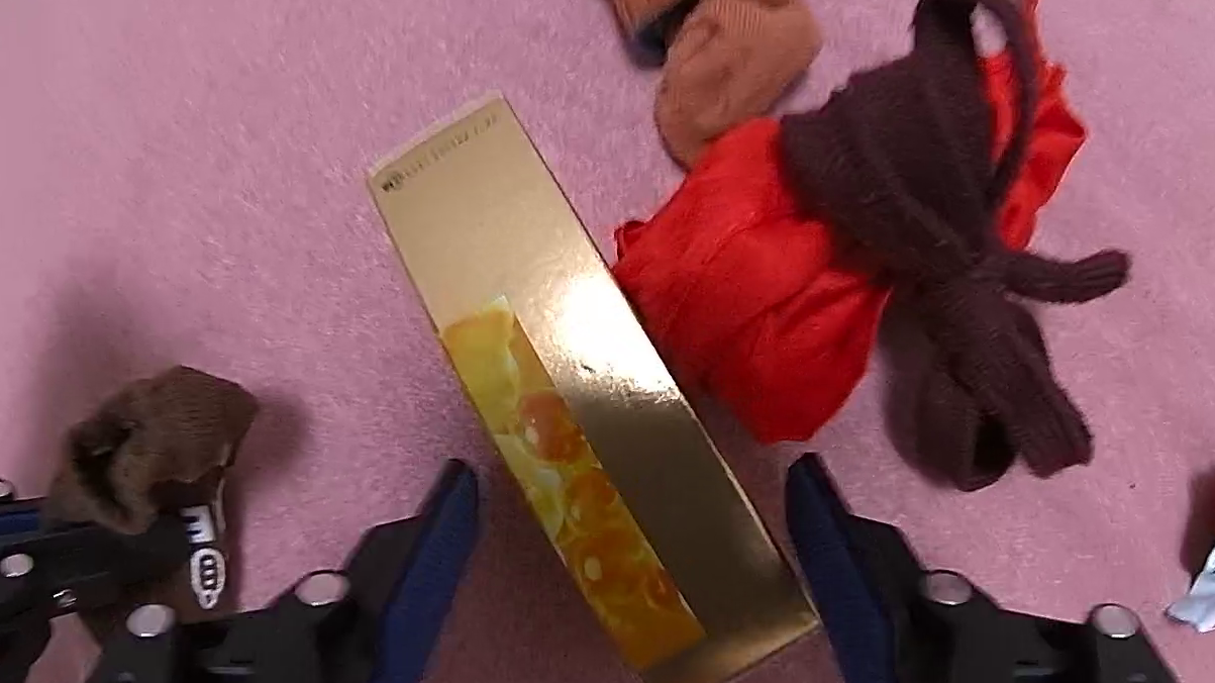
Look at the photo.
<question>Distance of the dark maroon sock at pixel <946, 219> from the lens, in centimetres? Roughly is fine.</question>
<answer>10 centimetres</answer>
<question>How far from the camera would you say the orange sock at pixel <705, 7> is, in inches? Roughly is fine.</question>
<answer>5 inches</answer>
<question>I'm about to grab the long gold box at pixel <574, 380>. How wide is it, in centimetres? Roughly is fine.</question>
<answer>3 centimetres</answer>
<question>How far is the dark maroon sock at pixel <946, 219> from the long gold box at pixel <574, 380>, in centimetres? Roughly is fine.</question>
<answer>7 centimetres</answer>
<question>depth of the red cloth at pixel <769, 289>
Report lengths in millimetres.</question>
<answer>96 millimetres</answer>
